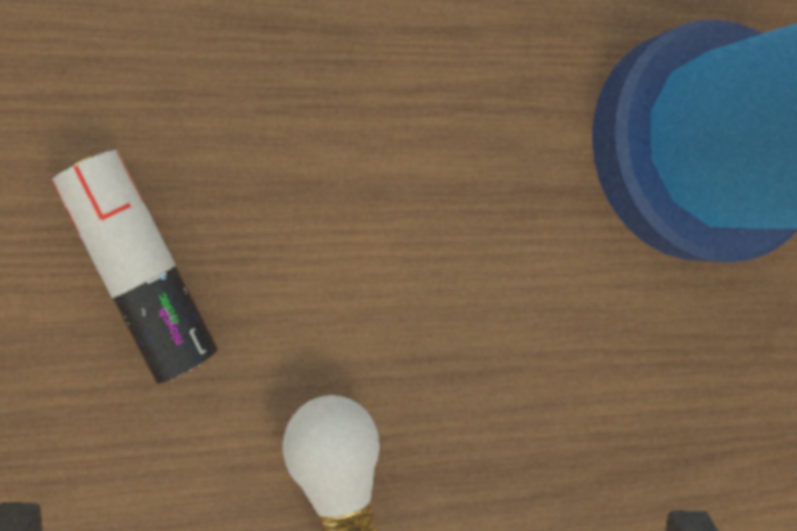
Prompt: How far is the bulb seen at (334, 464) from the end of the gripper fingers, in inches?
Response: roughly 4.4 in

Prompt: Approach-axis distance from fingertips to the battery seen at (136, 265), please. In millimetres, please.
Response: That'd be 113 mm.

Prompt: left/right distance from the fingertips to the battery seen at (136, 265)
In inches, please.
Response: That's 2.6 in to the left.

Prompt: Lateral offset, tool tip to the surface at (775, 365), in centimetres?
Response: It's 15.9 cm to the right.

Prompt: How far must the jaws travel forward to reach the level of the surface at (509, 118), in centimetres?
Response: Approx. 18.0 cm.

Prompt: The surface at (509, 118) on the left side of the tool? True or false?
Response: false

